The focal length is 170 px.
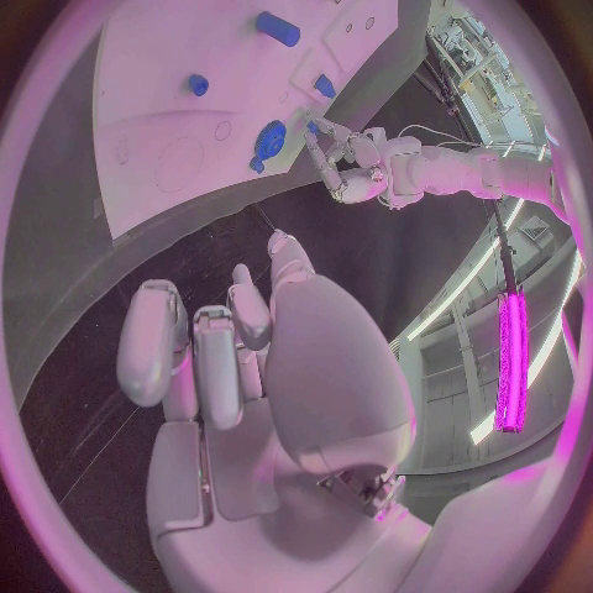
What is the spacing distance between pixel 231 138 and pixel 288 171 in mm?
262

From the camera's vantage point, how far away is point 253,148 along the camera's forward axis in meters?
0.231

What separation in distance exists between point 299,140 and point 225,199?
0.195 meters

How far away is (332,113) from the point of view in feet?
0.976

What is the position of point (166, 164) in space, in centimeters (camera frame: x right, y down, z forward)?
(-13.6, -11.5, 13.1)

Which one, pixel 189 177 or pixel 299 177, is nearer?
pixel 189 177

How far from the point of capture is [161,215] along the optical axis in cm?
18.4

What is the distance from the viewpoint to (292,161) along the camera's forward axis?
0.374 meters

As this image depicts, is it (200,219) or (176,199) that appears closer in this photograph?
(176,199)

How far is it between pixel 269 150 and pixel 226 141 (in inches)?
3.25

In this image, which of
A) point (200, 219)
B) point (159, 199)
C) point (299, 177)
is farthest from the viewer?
point (299, 177)

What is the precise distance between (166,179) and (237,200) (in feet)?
0.642

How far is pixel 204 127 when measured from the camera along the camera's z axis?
0.135 m

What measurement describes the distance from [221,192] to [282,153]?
0.490ft

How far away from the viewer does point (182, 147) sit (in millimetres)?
133

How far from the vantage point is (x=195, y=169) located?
174 millimetres

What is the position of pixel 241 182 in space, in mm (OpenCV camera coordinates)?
(-91, -170, 277)

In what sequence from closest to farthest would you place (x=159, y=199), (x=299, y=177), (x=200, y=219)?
(x=159, y=199), (x=200, y=219), (x=299, y=177)

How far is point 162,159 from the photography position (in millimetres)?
123

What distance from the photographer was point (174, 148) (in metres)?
0.126

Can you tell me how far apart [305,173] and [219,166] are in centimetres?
40.3

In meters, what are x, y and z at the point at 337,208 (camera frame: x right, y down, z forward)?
(0.240, -0.355, 0.780)
